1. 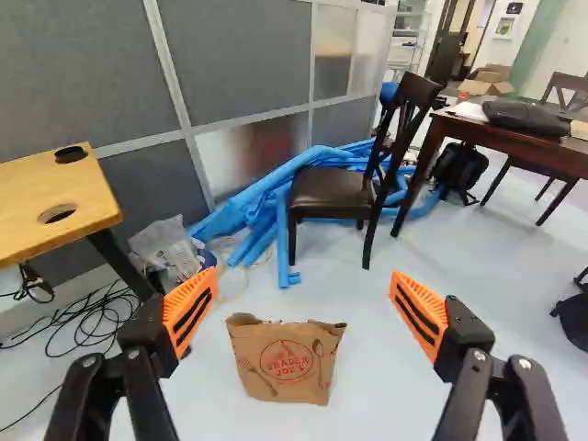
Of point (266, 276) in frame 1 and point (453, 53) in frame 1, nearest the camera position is point (266, 276) in frame 1.
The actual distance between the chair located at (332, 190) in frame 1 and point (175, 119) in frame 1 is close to 81 cm.
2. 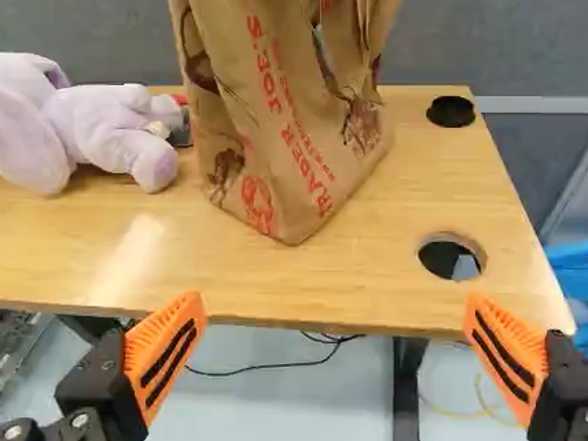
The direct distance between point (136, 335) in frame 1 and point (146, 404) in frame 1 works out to 4 cm.
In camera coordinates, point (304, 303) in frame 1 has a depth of 111 cm.
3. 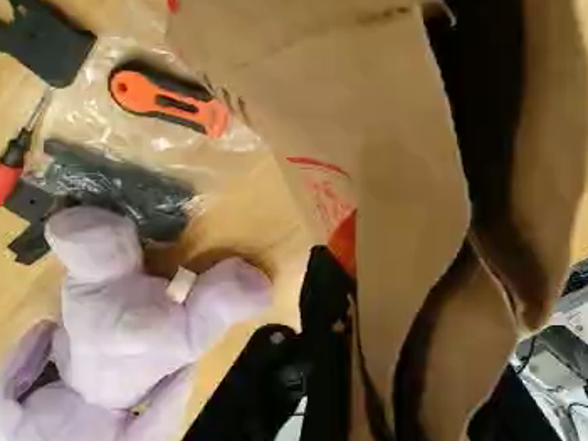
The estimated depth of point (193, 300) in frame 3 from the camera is 47 cm.
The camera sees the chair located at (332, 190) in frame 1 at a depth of 109 cm.
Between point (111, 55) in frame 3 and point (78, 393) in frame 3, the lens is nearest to point (111, 55) in frame 3.
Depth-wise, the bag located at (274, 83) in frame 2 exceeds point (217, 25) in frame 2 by 7 cm.
